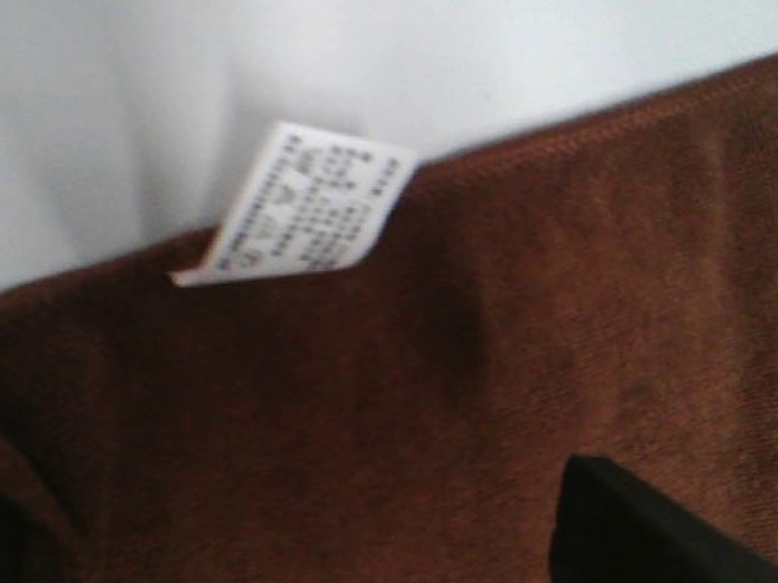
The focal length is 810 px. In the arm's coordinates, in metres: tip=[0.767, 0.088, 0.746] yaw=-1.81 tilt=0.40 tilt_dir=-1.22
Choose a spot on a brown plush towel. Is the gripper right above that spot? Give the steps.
Brown plush towel: pixel (283, 484)
Where the gripper would land: (259, 490)
Gap right in the picture ≈ 0.004 m
Gap up in the picture ≈ 0.000 m
Picture right, in the arm's axes = (cos(yaw), sin(yaw)) = (cos(-1.81), sin(-1.81)) = (-0.237, -0.972)
Picture up, in the arm's axes = (-sin(yaw), cos(yaw)) = (0.972, -0.237)
Move = gap right × picture right + gap up × picture up = 0.004 × (-0.237, -0.972) + 0.000 × (0.972, -0.237) = (-0.001, -0.004) m
Target = tip + move = (0.767, 0.088) + (-0.001, -0.004) = (0.766, 0.084) m
Length of the move = √((-0.001)² + (-0.004)²) = 0.004 m
Lined up (within 0.02 m)? 0.004 < 0.02, so yes
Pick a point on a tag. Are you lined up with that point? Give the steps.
Tag: pixel (319, 192)
Where the gripper would land: (259, 490)
Gap right in the picture ≈ 0.003 m
Gap up in the picture ≈ 0.048 m
Picture right, in the arm's axes = (cos(yaw), sin(yaw)) = (cos(-1.81), sin(-1.81)) = (-0.237, -0.972)
Picture up, in the arm's axes = (-sin(yaw), cos(yaw)) = (0.972, -0.237)
Move = gap right × picture right + gap up × picture up = 0.003 × (-0.237, -0.972) + 0.048 × (0.972, -0.237) = (0.046, -0.014) m
Target = tip + move = (0.767, 0.088) + (0.046, -0.014) = (0.813, 0.074) m
Length of the move = √(0.046² + (-0.014)²) = 0.048 m
Lined up (within 0.02 m)? 0.048 ≥ 0.02, so no
